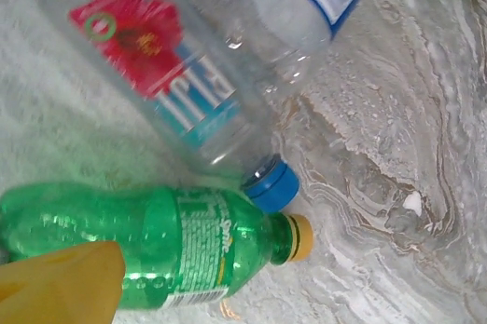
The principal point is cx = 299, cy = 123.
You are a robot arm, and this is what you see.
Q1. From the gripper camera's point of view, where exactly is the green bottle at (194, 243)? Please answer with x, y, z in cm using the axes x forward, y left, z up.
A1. 17.1, 4.9, -5.6

